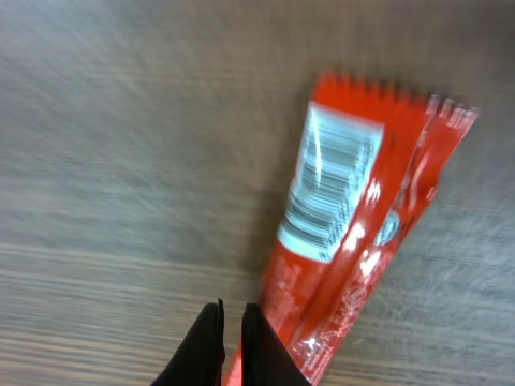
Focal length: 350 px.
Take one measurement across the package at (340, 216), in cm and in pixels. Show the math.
True size ≈ 2.2 cm
Edge pixels: (289, 197), (377, 230)
Apparent size = √((377 - 289)² + (230 - 197)²) = 94 px
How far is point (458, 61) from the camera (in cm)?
6.9
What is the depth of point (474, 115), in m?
0.073
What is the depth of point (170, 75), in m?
0.079
